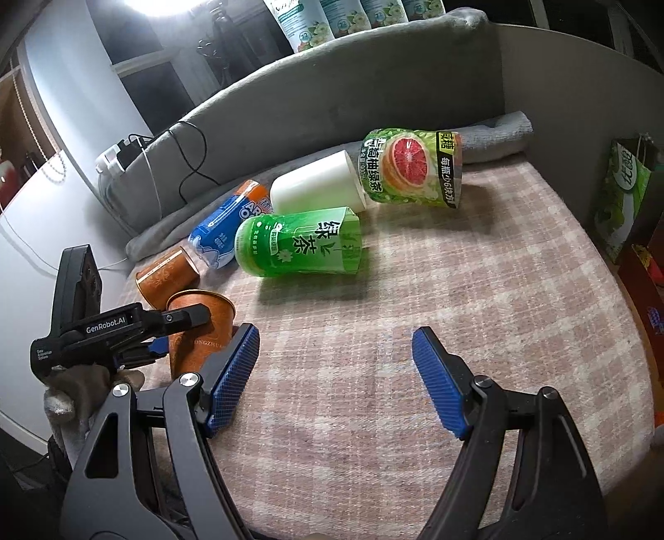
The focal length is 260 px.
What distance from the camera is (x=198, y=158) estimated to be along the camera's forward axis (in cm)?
36.7

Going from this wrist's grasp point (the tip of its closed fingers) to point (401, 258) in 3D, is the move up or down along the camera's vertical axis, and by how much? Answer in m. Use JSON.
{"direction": "up", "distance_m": 0.040}

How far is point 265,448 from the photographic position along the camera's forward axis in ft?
0.500

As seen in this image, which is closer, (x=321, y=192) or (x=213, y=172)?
(x=321, y=192)

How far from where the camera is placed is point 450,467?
0.346 feet

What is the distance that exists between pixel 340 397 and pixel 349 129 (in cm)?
32.7

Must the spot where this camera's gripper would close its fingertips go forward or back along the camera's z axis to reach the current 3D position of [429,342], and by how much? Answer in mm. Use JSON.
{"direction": "back", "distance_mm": 32}

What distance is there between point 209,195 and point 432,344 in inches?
17.27

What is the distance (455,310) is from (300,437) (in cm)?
14.9

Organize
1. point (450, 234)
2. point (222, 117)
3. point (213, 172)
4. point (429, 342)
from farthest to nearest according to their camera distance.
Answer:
point (213, 172) > point (222, 117) > point (450, 234) > point (429, 342)

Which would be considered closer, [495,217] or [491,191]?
[495,217]

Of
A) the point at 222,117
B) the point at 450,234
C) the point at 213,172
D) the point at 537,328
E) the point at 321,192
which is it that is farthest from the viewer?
the point at 213,172

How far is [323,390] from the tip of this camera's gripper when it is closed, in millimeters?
73

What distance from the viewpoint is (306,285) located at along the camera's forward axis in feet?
0.829

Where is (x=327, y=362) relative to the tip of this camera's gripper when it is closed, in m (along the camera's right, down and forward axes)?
(-0.006, 0.041, 0.059)

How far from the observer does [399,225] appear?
259 millimetres

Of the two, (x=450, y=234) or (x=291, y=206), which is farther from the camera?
(x=291, y=206)

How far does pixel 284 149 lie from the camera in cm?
35.7

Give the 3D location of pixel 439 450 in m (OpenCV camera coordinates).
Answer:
(0.065, 0.116, 0.116)

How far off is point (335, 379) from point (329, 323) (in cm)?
5.2

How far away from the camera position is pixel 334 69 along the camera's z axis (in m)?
0.261

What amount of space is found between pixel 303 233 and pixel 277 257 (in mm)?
35

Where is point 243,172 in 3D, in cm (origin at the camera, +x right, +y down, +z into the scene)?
(-14.9, -14.9, 38.9)

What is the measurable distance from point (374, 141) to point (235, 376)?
0.229 meters

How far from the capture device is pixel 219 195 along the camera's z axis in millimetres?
400

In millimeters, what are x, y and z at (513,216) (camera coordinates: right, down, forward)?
(179, -46, 207)

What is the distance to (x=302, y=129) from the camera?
331 mm
